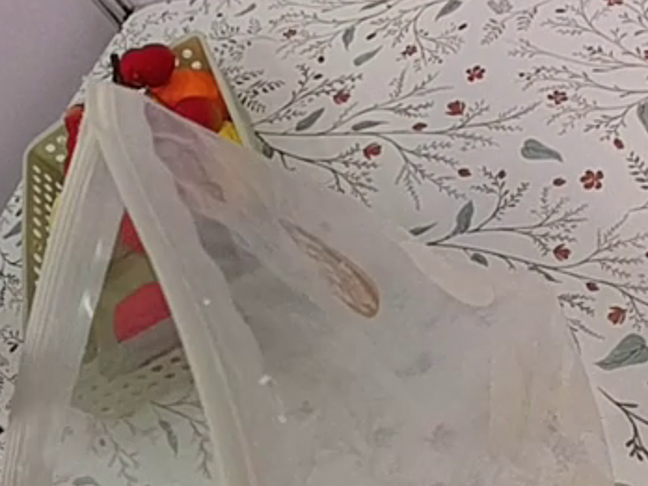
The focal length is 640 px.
Q1. For the log: distance between pixel <559, 285> and pixel <570, 235>? I need it in cm. Number only.
A1. 3.7

Q2. Estimate the distance from the camera to pixel <559, 285>. I need it in cm. Number only.
A2. 37.8

Q3. Please report the distance between the lens and pixel <21, 108>. I need it in cm. Number only.
A3. 74.1

